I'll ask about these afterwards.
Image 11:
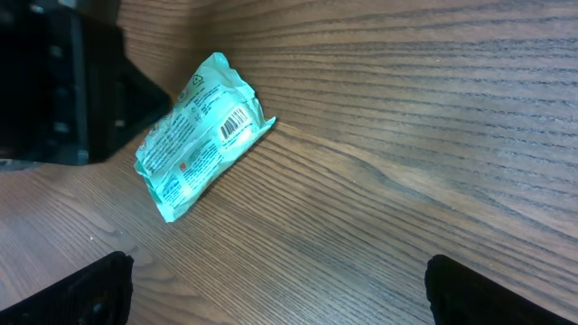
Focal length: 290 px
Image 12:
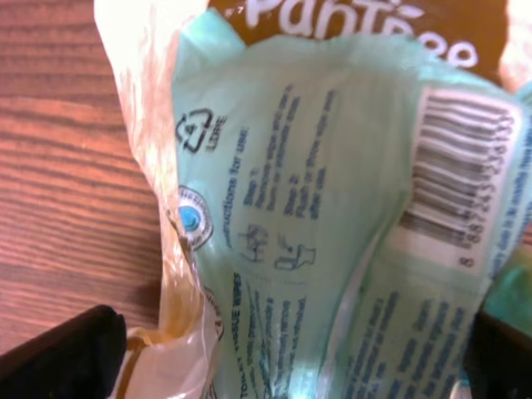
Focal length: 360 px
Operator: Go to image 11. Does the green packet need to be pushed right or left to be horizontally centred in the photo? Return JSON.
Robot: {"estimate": "right"}
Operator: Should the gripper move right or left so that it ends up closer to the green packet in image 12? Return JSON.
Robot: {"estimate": "right"}
